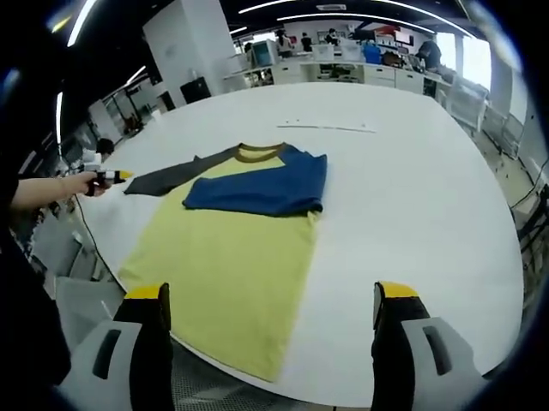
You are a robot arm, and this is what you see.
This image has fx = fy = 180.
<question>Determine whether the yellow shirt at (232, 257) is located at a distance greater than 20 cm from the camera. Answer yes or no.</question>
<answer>Yes.</answer>
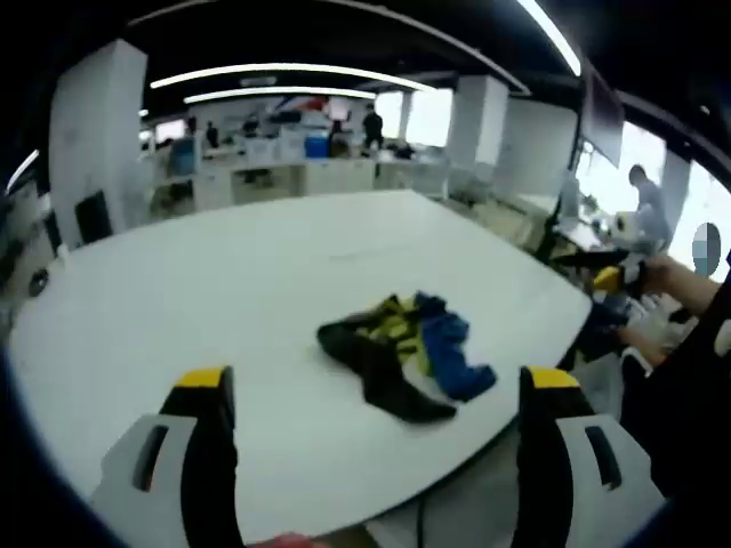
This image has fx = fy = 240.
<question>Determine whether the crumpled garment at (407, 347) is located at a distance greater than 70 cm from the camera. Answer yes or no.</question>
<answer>No.</answer>
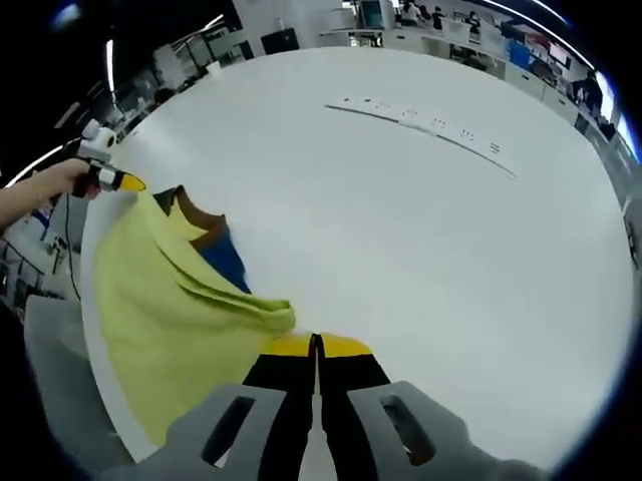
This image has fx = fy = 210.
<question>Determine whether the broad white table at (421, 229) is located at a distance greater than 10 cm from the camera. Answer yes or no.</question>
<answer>Yes.</answer>
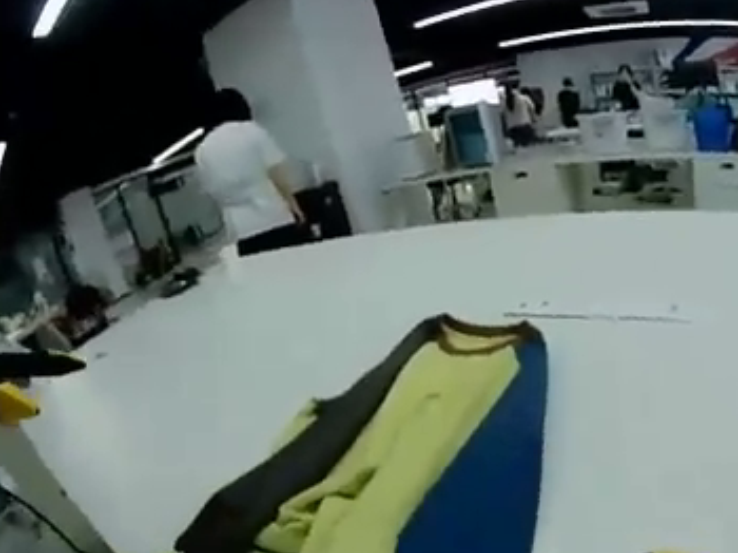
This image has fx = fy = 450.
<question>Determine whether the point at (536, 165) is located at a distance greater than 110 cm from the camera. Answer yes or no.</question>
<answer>Yes.</answer>
